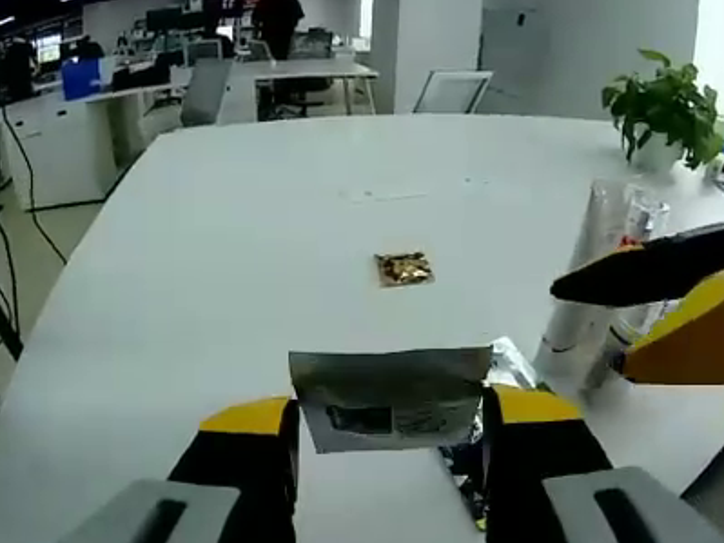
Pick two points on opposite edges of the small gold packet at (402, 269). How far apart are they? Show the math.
Physical size ≈ 6.5 cm
Opposite edges: (377, 271), (430, 267)
Size in the image = √((430 - 377)² + (271 - 267)²) = 53 px
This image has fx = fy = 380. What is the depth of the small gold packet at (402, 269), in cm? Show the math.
Distance = focal length · physical size / size in the image = 380 · 6.5 / 53 = 46.6 cm
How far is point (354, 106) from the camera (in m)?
3.568
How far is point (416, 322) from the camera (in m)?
0.380
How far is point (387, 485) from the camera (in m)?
0.221
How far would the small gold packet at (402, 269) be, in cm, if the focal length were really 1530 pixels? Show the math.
Distance = focal length · physical size / size in the image = 1530 · 6.5 / 53 = 187.6 cm
